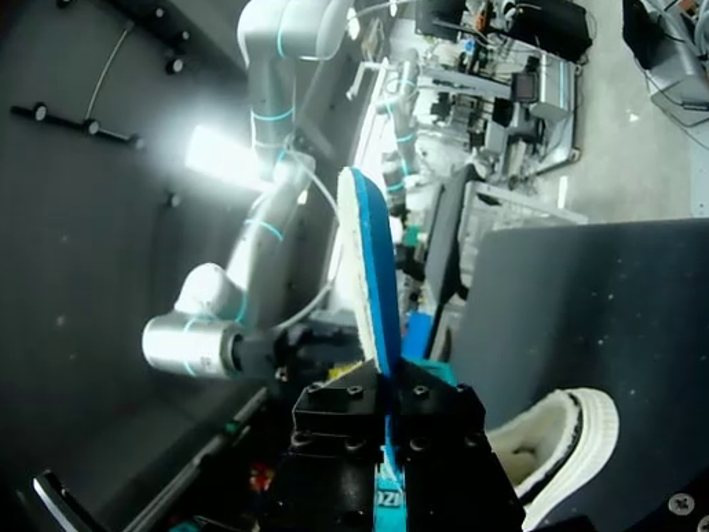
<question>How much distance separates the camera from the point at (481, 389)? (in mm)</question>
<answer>462</answer>
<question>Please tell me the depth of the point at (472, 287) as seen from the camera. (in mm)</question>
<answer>717</answer>
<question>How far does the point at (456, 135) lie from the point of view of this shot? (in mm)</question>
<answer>3576</answer>
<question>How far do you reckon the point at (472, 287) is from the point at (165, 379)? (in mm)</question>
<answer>3414</answer>
